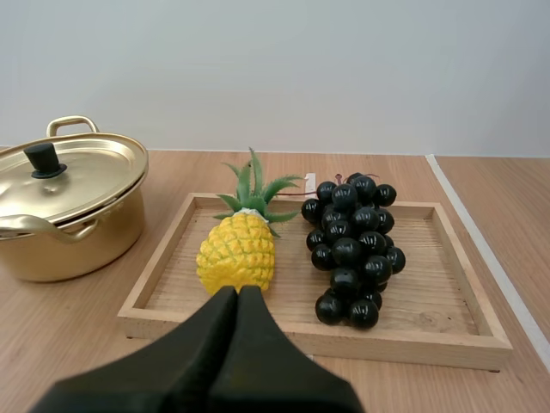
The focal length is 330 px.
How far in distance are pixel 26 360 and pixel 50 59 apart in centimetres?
38.5

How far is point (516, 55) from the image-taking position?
376 mm

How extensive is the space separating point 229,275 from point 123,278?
0.417 ft

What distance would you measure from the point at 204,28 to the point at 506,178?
409mm

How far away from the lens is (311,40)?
38.8cm

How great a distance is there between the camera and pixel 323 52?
0.395 m

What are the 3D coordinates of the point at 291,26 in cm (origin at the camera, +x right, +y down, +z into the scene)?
(1.5, -21.1, 38.1)

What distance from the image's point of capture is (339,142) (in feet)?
1.521

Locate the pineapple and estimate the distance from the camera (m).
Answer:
(237, 250), 0.225 m

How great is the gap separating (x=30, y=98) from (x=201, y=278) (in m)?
0.434

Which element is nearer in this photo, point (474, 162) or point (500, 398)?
point (500, 398)

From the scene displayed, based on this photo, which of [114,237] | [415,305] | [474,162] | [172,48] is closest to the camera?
[415,305]

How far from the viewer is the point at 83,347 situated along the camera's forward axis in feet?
0.784

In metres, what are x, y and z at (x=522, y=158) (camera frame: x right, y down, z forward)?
(0.328, -0.069, 0.445)

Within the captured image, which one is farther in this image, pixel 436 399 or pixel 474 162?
pixel 474 162

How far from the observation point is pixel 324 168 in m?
0.442

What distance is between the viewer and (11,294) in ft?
0.921

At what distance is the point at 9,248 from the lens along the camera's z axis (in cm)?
24.3
